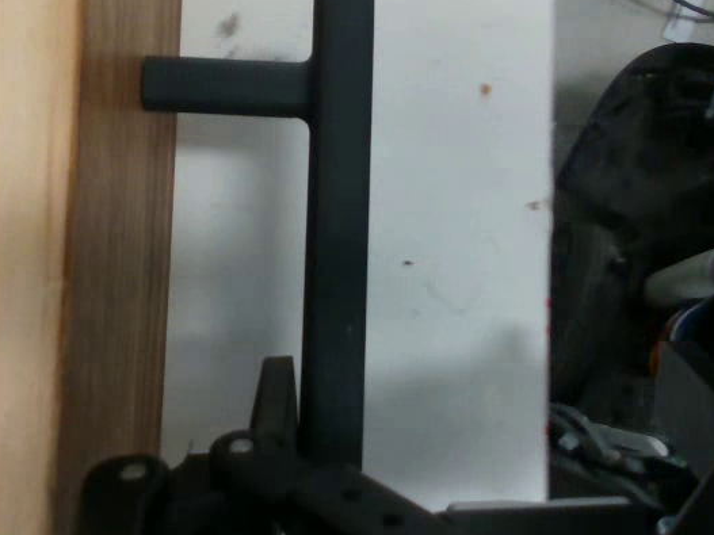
1. So how far away from us is the spot at pixel (676, 351) in this picture? Round it.
approximately 7 inches
2. What's the distance to the spot at pixel (172, 90) from the camera position? Round it.
approximately 7 inches
3. Guess how far the spot at pixel (595, 52) is from the lens. Round it.
approximately 36 inches
4. what is distance of the spot at pixel (340, 41) to the camera
Round it.
approximately 7 inches
